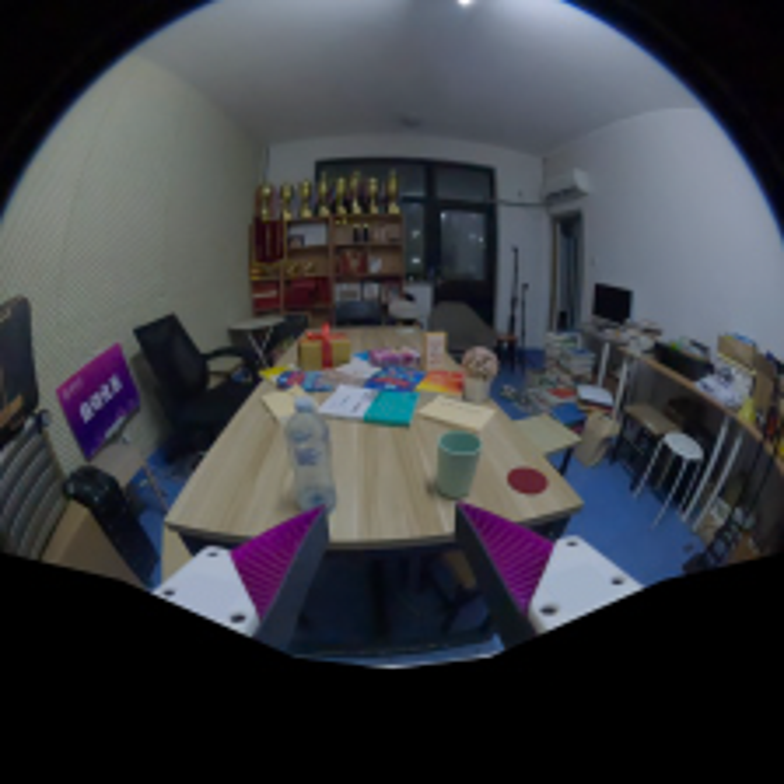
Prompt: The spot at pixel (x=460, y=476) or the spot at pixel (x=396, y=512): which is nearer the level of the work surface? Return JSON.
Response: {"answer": "spot at pixel (x=396, y=512)"}

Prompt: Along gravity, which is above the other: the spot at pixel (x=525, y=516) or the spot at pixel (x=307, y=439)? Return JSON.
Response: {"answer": "spot at pixel (x=307, y=439)"}

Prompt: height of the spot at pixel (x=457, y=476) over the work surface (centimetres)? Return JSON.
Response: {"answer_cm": 5.7}

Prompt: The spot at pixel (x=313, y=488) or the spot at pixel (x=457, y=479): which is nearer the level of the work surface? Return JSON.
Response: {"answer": "spot at pixel (x=457, y=479)"}

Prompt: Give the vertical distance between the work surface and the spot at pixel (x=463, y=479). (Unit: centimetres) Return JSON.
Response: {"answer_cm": 4.9}

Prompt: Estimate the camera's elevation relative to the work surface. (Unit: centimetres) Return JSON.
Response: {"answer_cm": 40.8}

